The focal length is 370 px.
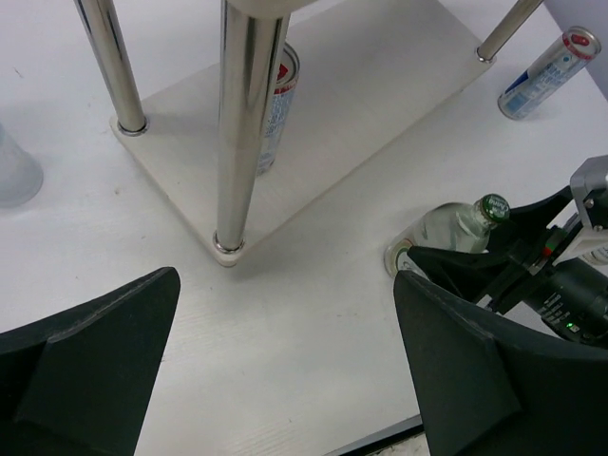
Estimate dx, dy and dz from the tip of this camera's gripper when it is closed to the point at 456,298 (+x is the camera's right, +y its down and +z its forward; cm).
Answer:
(5.2, 0.2, -4.1)

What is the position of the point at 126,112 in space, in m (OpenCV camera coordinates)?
(-0.161, -0.113, 0.343)

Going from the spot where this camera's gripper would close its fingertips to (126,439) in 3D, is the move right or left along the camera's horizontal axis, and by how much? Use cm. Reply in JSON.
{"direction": "left", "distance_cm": 4.5}

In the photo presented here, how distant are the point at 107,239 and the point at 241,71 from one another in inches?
12.66

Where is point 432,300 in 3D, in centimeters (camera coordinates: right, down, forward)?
(3.9, 1.9, 10.9)

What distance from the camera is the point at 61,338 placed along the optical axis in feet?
0.256

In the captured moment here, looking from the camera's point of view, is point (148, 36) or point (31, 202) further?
point (148, 36)

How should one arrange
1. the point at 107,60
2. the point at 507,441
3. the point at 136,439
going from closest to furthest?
the point at 507,441
the point at 136,439
the point at 107,60

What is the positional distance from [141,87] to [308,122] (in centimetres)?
22.3

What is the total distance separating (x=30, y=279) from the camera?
36.9 centimetres

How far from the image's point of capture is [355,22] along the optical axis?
0.498m

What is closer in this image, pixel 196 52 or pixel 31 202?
pixel 31 202

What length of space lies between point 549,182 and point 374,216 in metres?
0.299

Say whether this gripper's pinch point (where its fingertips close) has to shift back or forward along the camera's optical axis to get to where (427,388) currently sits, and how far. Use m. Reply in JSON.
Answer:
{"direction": "back", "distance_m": 0.037}

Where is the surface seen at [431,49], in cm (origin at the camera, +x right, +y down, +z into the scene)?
(18.2, -25.5, 50.9)

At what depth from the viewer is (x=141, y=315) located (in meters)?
0.115

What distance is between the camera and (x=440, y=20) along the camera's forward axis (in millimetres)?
533

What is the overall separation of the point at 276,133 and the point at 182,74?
0.246 m

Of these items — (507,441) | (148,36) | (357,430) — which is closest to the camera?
(507,441)

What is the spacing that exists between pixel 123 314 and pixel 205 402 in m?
0.299

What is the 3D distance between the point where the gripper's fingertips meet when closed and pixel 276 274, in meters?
0.275

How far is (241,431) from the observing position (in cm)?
36.1

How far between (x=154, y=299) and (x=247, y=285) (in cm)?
28.8

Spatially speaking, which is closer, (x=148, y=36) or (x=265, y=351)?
(x=265, y=351)

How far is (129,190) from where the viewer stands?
420mm

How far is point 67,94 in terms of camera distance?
17.53 inches

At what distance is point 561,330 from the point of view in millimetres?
290
